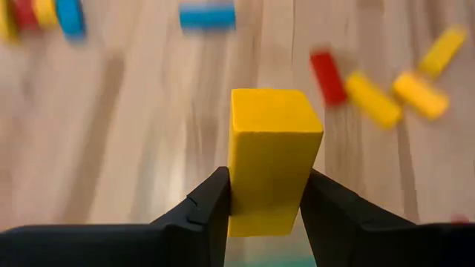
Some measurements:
estimated width of the yellow block at pixel <271, 160> ... 2.9 centimetres.
depth of the yellow block at pixel <271, 160> ... 8.1 centimetres.
est. length of the yellow block at pixel <271, 160> ... 6.2 centimetres.
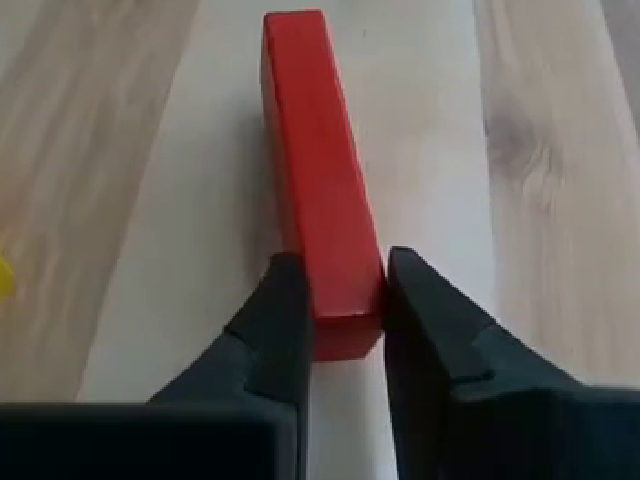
estimated width of the long red block at pixel <316, 168> ... 1.6 centimetres.
depth of the long red block at pixel <316, 168> ... 11.6 centimetres.
